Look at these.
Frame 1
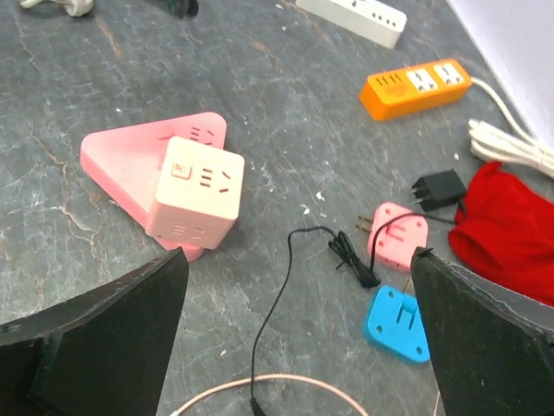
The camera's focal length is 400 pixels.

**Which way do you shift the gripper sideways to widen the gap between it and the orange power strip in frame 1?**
left

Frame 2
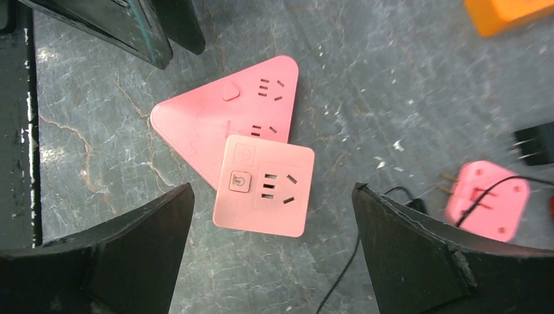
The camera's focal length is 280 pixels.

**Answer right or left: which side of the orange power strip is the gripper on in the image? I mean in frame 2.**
left

